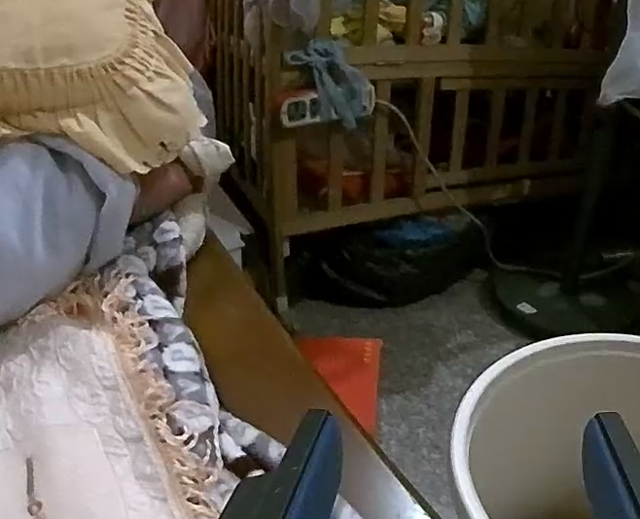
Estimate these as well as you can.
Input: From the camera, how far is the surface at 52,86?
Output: 422 millimetres
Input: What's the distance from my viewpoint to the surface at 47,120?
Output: 427 millimetres
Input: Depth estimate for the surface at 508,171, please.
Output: 1256 millimetres
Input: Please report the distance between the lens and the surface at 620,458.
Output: 92 millimetres
